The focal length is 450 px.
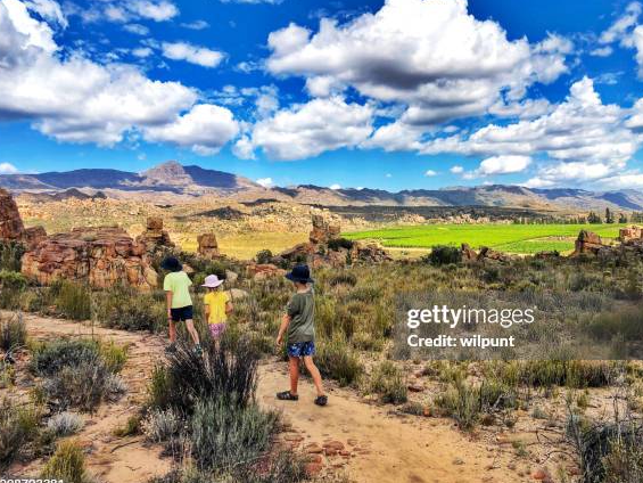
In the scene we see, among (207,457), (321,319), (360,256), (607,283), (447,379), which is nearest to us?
(207,457)

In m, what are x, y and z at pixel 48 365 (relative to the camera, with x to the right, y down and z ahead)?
(-4.35, 1.97, 7.28)

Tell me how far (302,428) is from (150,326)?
7.22 m

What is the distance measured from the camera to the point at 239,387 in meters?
5.75

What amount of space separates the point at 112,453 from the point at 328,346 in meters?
4.35

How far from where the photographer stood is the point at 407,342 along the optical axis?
9810 mm

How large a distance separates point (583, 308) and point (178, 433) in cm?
1171

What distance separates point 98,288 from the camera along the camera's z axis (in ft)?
53.4

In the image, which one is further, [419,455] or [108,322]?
[108,322]

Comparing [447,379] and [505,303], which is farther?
[505,303]

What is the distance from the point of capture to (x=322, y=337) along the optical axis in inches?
397

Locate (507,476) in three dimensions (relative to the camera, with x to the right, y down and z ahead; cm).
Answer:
(194, 246, 469)

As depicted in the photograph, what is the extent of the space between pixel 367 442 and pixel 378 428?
18.4 inches

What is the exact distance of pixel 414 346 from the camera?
9.65m

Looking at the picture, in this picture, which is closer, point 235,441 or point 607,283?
point 235,441

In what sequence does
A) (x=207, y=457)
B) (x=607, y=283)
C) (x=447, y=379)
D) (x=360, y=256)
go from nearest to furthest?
(x=207, y=457) → (x=447, y=379) → (x=607, y=283) → (x=360, y=256)

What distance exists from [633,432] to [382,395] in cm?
346

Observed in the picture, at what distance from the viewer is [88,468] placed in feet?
14.8

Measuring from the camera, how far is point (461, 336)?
35.1 feet

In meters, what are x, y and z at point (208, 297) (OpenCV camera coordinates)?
(-2.01, 1.01, 8.08)

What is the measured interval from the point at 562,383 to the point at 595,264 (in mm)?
19703

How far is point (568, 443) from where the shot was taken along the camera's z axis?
5.19 meters

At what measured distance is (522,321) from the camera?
11200 millimetres
